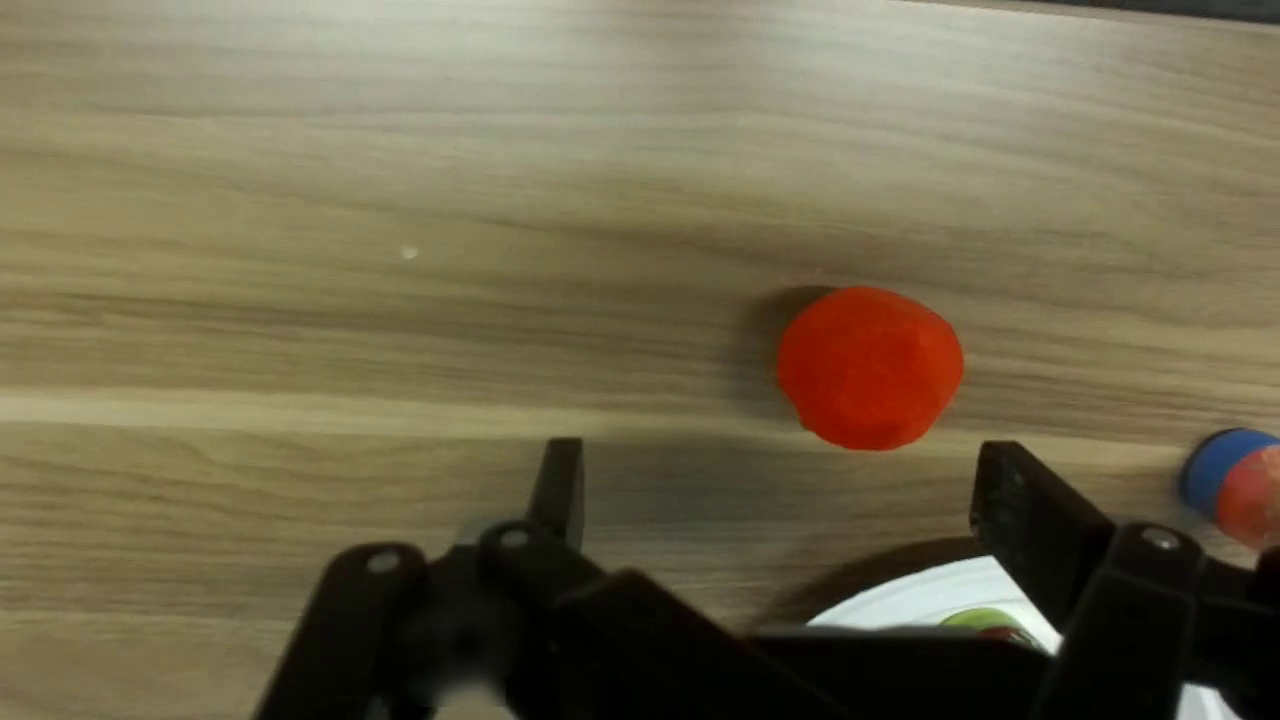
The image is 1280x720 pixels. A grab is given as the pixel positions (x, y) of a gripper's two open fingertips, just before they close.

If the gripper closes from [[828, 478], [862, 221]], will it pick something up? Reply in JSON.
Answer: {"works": true}

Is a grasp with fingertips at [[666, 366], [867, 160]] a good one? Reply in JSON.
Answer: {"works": false, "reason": "misses"}

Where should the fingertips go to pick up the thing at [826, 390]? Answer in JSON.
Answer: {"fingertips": [[768, 441], [938, 266]]}

